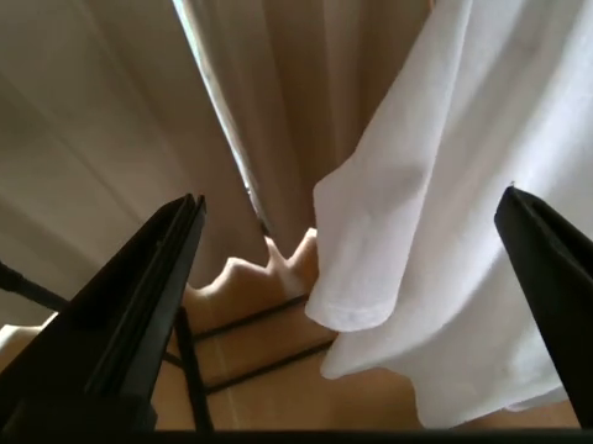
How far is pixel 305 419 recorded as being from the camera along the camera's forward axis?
115.8 cm

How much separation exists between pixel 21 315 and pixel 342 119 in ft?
3.701

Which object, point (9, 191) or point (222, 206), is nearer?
point (9, 191)

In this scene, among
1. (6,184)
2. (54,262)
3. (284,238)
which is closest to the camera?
(6,184)

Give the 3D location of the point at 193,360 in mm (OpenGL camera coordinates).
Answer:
(-318, -434, -1269)

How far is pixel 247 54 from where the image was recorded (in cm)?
75.3

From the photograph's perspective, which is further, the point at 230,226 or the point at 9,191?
the point at 230,226

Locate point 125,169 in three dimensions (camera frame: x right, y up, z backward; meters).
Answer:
(-0.362, 0.112, -0.877)

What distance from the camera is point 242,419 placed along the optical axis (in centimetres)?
118.2

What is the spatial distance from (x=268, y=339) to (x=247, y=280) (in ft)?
0.734

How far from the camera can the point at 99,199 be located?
0.926 meters

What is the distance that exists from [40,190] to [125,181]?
0.525 ft

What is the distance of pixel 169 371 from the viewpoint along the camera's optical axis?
4.152ft

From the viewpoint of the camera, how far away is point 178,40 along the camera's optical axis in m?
0.689

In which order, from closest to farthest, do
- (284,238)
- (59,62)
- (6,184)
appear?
(59,62), (6,184), (284,238)

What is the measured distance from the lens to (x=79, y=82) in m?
0.678

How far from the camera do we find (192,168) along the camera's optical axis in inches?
37.57

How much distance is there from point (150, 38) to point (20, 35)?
0.174m

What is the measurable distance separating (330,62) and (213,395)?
39.34 inches

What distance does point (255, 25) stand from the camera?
0.704 m

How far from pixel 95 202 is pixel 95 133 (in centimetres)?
21.6

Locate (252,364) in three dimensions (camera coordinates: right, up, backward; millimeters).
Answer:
(-133, -445, -1258)
